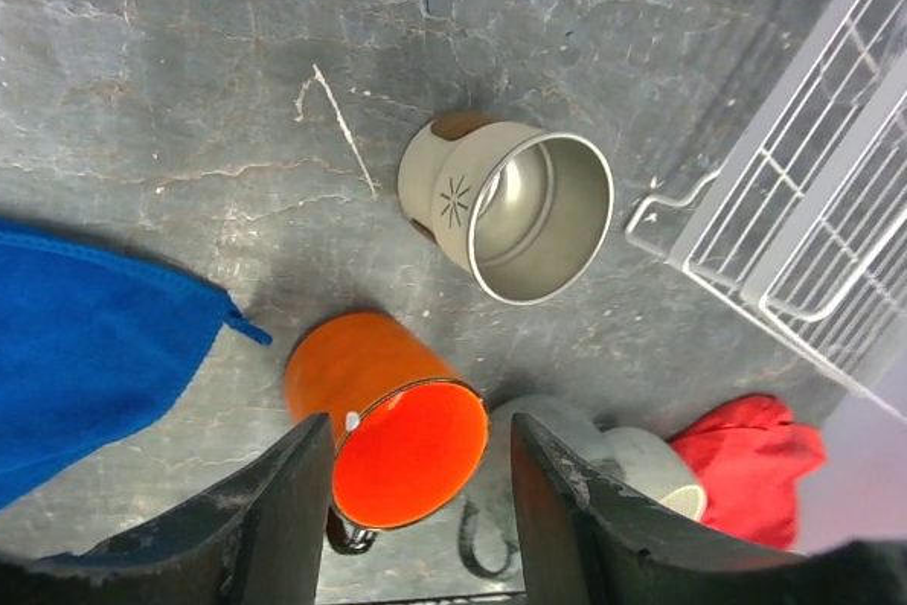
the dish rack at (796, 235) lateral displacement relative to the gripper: right by 201 millimeters
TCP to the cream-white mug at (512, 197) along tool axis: 182 millimeters
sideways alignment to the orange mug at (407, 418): left by 9 millimeters
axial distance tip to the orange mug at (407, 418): 111 millimeters
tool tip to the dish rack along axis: 166 millimeters
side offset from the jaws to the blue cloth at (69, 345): left by 158 millimeters
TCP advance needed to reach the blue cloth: 90 millimeters
